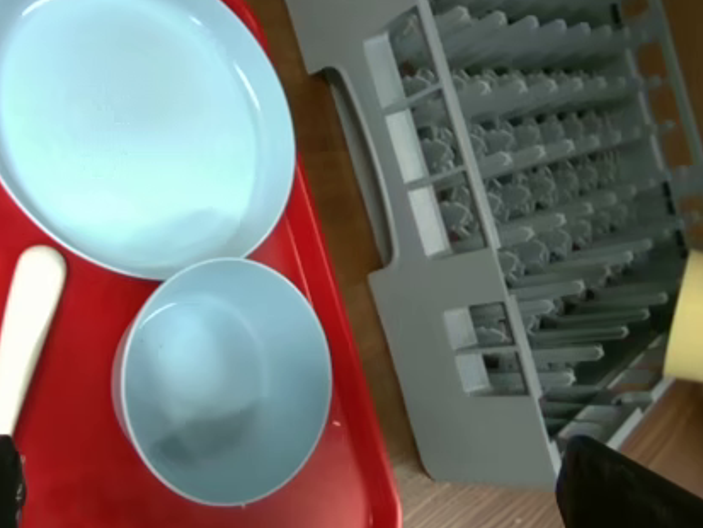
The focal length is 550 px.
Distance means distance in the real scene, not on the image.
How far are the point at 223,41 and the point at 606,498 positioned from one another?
33.1 centimetres

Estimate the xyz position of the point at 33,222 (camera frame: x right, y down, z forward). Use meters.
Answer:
(-0.156, -0.021, 0.257)

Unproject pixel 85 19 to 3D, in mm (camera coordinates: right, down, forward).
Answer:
(-145, -134, 288)

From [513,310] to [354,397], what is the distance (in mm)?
115

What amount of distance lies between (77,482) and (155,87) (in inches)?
8.55

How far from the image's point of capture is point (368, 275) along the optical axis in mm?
410

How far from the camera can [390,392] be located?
0.41 meters

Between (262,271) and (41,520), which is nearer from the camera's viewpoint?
(41,520)

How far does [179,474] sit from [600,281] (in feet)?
1.63

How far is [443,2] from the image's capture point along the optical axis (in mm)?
503

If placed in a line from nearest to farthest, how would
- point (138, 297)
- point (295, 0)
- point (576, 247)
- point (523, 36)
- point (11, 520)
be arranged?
point (11, 520) → point (138, 297) → point (295, 0) → point (523, 36) → point (576, 247)

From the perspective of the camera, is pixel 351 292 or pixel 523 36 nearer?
pixel 351 292

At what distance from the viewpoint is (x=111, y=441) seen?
264 millimetres

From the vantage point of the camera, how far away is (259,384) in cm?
31.9

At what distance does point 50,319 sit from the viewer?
24.9cm

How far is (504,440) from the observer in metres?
0.37

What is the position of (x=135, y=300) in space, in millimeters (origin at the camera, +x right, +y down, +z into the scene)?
(-116, 20, 285)

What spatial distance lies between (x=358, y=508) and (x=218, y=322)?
6.27 inches

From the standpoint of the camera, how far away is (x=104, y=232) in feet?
0.90

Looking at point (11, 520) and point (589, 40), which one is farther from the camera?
point (589, 40)

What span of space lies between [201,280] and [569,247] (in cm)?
42.2

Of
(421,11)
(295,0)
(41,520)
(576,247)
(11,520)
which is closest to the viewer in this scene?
(11,520)

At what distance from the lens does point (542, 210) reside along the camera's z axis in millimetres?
574
